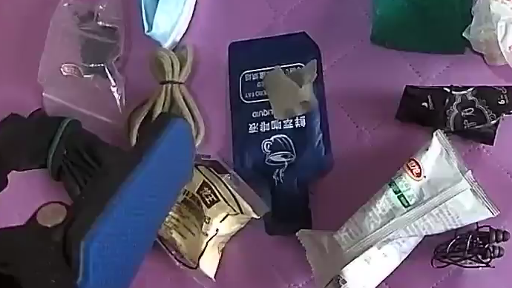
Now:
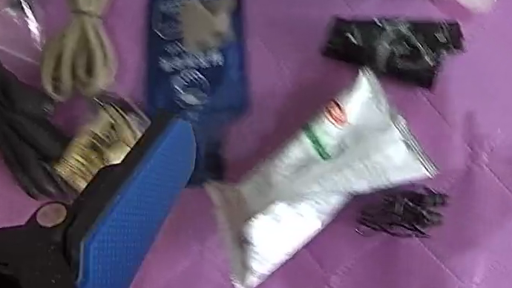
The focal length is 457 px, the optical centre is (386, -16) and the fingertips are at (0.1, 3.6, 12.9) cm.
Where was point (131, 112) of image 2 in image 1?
[225, 172]
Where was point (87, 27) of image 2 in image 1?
[176, 95]
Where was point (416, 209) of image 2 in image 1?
[483, 245]
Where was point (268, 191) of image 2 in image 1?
[361, 237]
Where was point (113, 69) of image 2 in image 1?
[200, 131]
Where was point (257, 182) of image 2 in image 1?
[350, 230]
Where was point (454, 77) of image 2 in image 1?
[511, 133]
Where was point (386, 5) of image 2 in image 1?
[452, 74]
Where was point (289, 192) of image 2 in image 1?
[377, 237]
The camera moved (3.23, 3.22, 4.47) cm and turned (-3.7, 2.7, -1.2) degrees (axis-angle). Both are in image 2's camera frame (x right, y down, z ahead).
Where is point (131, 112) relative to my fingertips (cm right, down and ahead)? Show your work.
Same point in image 1: (225, 172)
Lens distortion: too large to triangulate
Depth by eye ≈ 25.8 cm
Right of the camera ≈ -16.7 cm
Down from the camera ≈ 8.4 cm
From the fingertips = (right, down, depth) − fingertips = (-16.7, 8.4, 25.8) − (0.1, 3.6, 12.9) = (-16.8, 4.8, 12.9) cm
Between the fingers? no
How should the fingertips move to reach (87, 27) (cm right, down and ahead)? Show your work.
Same point in image 1: (176, 95)
Lens distortion: too large to triangulate
Depth by eye ≈ 27.1 cm
Right of the camera ≈ -21.1 cm
Down from the camera ≈ 3.1 cm
From the fingertips = (right, down, depth) − fingertips = (-21.1, 3.1, 27.1) − (0.1, 3.6, 12.9) = (-21.2, -0.5, 14.2) cm
Between the fingers? no
